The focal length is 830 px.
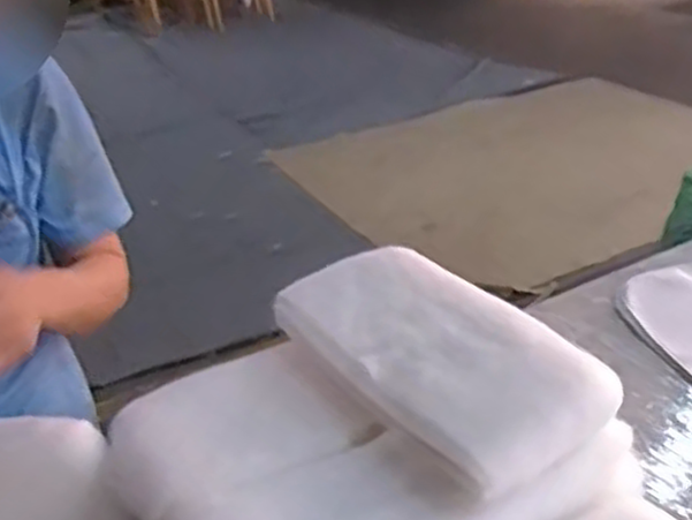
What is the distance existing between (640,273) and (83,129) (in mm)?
937

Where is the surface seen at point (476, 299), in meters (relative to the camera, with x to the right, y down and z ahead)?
(0.162, 0.049, 1.023)

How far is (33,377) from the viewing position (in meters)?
1.02

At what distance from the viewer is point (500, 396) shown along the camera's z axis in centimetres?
83.8

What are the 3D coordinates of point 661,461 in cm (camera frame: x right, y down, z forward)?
(40.3, 25.6, 100.5)

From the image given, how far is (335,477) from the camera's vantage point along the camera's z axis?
2.864ft

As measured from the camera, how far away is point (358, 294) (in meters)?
1.06

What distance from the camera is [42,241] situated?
3.286 feet

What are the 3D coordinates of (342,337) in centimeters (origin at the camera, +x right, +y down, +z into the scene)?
(-0.3, 9.5, 101.5)

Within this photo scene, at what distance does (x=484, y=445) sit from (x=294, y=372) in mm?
289

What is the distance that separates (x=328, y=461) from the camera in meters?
0.91

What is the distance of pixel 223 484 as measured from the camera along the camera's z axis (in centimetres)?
87.9

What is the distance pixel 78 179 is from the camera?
3.394ft

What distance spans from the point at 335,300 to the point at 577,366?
0.33 m

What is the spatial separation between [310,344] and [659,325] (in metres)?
0.59

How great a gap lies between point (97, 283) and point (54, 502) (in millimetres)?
249

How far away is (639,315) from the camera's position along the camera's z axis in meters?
1.32

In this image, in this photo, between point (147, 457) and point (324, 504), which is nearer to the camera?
point (324, 504)

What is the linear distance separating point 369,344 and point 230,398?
0.17m
